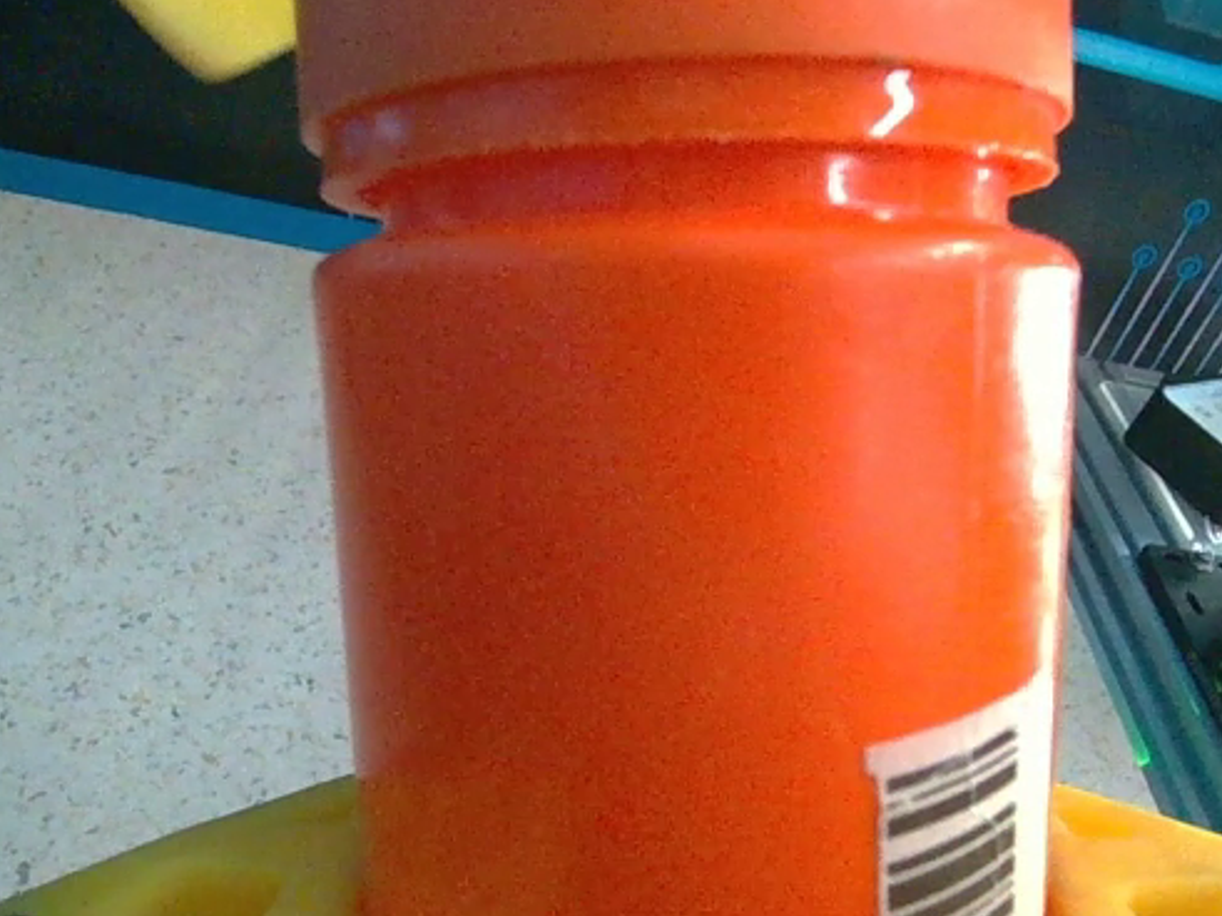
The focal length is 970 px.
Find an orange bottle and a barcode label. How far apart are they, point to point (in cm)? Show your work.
Orange bottle: pixel (698, 342), depth ≈ 4.8 cm
Barcode label: pixel (961, 785), depth ≈ 5.5 cm
Gap across the image ≈ 2.9 cm
Depth gap = 5.5 - 4.8 = 0.7 cm
Distance = √(gap across the image² + depth gap²) = √(2.9² + 0.7²) = 3.0 cm
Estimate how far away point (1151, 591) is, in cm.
53.4
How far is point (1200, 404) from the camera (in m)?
0.61
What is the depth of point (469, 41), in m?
0.05
